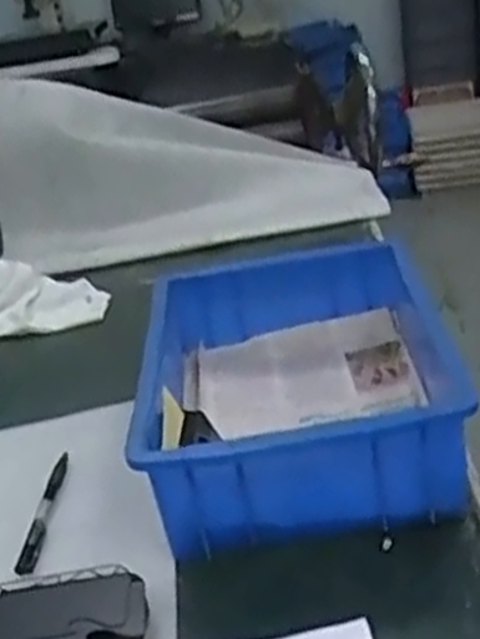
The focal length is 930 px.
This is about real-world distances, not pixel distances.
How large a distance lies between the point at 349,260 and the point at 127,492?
0.282m

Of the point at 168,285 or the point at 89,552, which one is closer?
the point at 89,552

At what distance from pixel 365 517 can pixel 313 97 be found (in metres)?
0.811

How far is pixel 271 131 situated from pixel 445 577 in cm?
83.2

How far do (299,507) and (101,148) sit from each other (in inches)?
30.81

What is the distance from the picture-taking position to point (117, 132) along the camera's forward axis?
1.232 meters

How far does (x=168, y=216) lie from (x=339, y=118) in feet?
0.929

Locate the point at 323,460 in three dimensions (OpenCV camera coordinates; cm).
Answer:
(4.8, 8.1, 53.1)

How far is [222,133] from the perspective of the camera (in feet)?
4.096

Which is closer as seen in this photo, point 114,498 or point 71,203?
point 114,498

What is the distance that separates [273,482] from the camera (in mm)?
539

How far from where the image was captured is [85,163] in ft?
3.993

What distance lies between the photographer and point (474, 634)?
0.476 m

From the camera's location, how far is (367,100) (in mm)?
1227

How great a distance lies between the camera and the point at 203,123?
1257 mm

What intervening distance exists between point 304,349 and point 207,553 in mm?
253

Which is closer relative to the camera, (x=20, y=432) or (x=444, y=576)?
(x=444, y=576)

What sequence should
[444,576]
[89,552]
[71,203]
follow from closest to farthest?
[444,576] → [89,552] → [71,203]

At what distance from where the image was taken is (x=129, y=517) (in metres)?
0.591

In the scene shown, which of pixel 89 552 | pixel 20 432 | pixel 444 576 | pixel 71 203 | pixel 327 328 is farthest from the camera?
pixel 71 203

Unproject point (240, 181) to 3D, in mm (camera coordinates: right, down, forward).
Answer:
(1, -177, 1221)

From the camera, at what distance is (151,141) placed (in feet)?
4.048

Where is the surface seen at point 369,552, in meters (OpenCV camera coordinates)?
(0.078, 0.140, 0.548)
